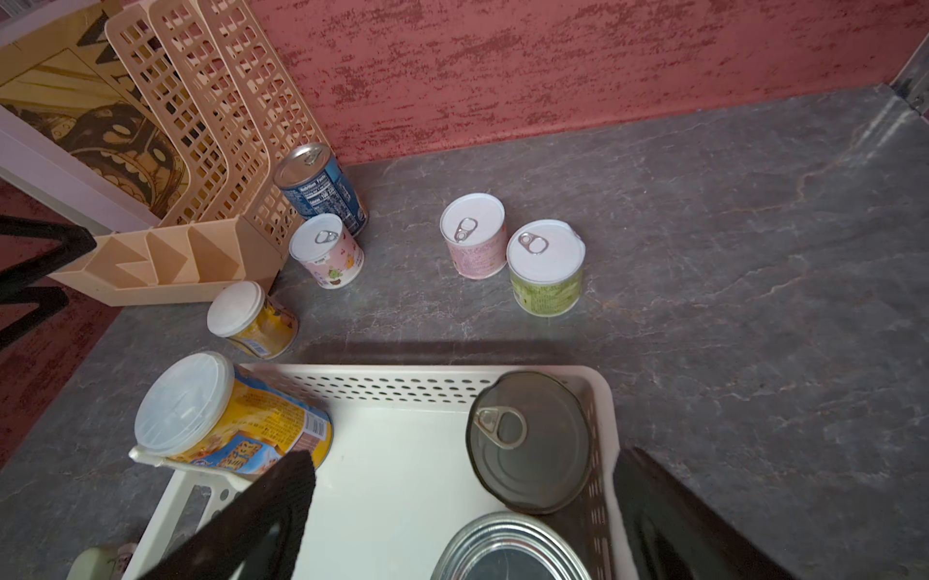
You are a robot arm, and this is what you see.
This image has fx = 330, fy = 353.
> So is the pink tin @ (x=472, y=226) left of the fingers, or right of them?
Right
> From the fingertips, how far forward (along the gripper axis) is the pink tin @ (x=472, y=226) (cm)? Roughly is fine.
29 centimeters
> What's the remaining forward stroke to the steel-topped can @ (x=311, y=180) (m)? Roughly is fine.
0.36 meters
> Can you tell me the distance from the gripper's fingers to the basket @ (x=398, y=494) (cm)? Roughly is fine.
24 centimeters
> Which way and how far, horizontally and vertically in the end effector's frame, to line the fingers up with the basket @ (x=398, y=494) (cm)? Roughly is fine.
Left 6 centimeters; down 20 centimeters
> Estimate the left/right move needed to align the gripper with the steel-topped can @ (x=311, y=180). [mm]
Left 190 millimeters
